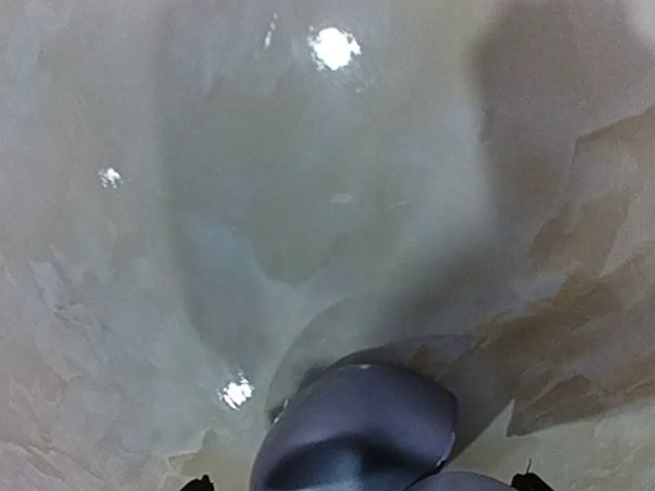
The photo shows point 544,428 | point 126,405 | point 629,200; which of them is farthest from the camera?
point 126,405

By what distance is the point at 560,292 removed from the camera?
87 millimetres

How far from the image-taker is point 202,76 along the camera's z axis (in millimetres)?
90

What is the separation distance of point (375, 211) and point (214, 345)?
55 mm

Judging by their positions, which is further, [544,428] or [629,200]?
[544,428]

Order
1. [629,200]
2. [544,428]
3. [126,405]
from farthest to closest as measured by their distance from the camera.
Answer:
[126,405] > [544,428] > [629,200]

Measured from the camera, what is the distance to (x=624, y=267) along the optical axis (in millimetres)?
81

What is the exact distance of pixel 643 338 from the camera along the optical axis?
0.279 feet

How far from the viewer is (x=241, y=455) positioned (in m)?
0.13

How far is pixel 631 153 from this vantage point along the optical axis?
7.4 cm

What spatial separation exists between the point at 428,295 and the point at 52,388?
139mm

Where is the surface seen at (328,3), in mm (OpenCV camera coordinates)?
(0, -46, 79)

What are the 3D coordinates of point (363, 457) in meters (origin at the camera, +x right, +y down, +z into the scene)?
(0.006, 0.040, 0.081)

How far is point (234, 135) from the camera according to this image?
0.306 feet

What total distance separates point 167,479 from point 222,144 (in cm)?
12.1

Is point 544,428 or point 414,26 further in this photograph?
point 544,428

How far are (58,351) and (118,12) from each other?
0.11 m

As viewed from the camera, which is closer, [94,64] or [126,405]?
[94,64]

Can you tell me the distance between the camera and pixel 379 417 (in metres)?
0.08

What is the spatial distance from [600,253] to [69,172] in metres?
0.13

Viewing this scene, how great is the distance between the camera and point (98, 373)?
132mm

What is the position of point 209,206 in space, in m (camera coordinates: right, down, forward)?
(-0.026, -0.009, 0.100)

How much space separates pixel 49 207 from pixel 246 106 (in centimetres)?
6.8
